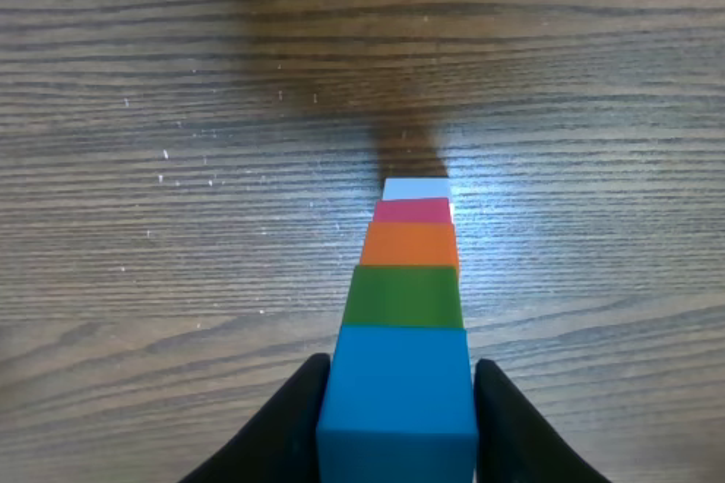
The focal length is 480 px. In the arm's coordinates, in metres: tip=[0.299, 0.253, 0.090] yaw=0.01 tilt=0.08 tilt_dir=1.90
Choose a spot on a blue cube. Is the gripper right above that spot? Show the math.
Blue cube: at (399, 382)
Spot straight below the gripper: (400, 380)
Offset right in the image ≈ 0.000 m
Offset up in the image ≈ 0.012 m
Image right, in the arm's axes = (cos(yaw), sin(yaw)) = (cos(0.01), sin(0.01)) = (1.000, 0.010)
Image up, in the arm's axes = (-sin(yaw), cos(yaw)) = (-0.010, 1.000)
Move = offset right · image right + offset up · image up = 0.000 · (1.000, 0.010) + 0.012 · (-0.010, 1.000) = (0.000, 0.012) m
New position = tip + move = (0.299, 0.253) + (0.000, 0.012) = (0.299, 0.265) m
Distance to move = √(0.000² + 0.012²) = 0.012 m
Lined up (within 0.02 m)? 0.012 < 0.02, so yes
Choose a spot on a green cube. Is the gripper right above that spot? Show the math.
Green cube: at (401, 294)
Spot straight below the gripper: (400, 380)
Offset right in the image ≈ 0.000 m
Offset up in the image ≈ 0.014 m
Image right, in the arm's axes = (cos(yaw), sin(yaw)) = (cos(0.01), sin(0.01)) = (1.000, 0.010)
Image up, in the arm's axes = (-sin(yaw), cos(yaw)) = (-0.010, 1.000)
Move = offset right · image right + offset up · image up = 0.000 · (1.000, 0.010) + 0.014 · (-0.010, 1.000) = (0.000, 0.014) m
New position = tip + move = (0.299, 0.253) + (0.000, 0.014) = (0.299, 0.267) m
Distance to move = √(0.000² + 0.014²) = 0.014 m
Lined up (within 0.02 m)? 0.014 < 0.02, so yes
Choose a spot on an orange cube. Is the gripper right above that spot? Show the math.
Orange cube: at (411, 243)
Spot straight below the gripper: (400, 380)
Offset right in the image ≈ 0.001 m
Offset up in the image ≈ 0.015 m
Image right, in the arm's axes = (cos(yaw), sin(yaw)) = (cos(0.01), sin(0.01)) = (1.000, 0.010)
Image up, in the arm's axes = (-sin(yaw), cos(yaw)) = (-0.010, 1.000)
Move = offset right · image right + offset up · image up = 0.001 · (1.000, 0.010) + 0.015 · (-0.010, 1.000) = (0.001, 0.015) m
New position = tip + move = (0.299, 0.253) + (0.001, 0.015) = (0.300, 0.268) m
Distance to move = √(0.001² + 0.015²) = 0.015 m
Lined up (within 0.02 m)? 0.015 < 0.02, so yes
